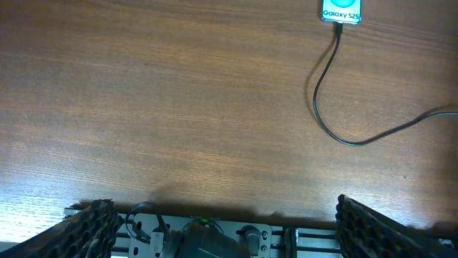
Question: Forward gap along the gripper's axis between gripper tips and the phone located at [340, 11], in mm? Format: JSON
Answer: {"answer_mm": 381}

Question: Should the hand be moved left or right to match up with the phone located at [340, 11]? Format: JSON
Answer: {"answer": "right"}

